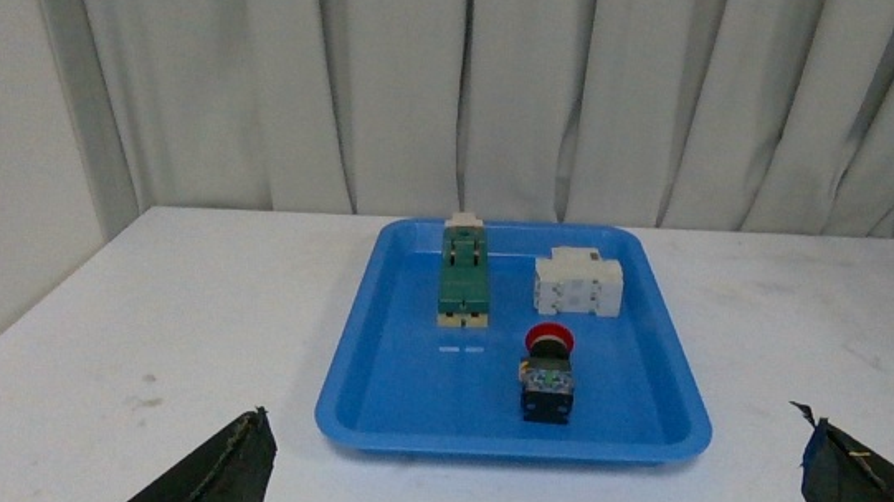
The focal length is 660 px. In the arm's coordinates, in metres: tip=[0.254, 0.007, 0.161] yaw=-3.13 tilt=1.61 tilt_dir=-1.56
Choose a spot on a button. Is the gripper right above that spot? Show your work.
Button: pixel (549, 377)
Going straight down, the gripper lands: below the picture
Offset right in the picture ~ 0.052 m
Offset up in the picture ~ 0.299 m
Picture right, in the arm's axes = (cos(yaw), sin(yaw)) = (cos(-3.13), sin(-3.13)) = (-1.000, -0.012)
Picture up, in the arm's axes = (-sin(yaw), cos(yaw)) = (0.012, -1.000)
Move = offset right * picture right + offset up * picture up = 0.052 * (-1.000, -0.012) + 0.299 * (0.012, -1.000) = (-0.048, -0.300) m
Target = tip + move = (0.254, 0.007) + (-0.048, -0.300) = (0.206, -0.293) m
Length of the move = sqrt((-0.048)**2 + (-0.300)**2) = 0.304 m
Lined up (within 0.02 m)? 0.304 >= 0.02, so no
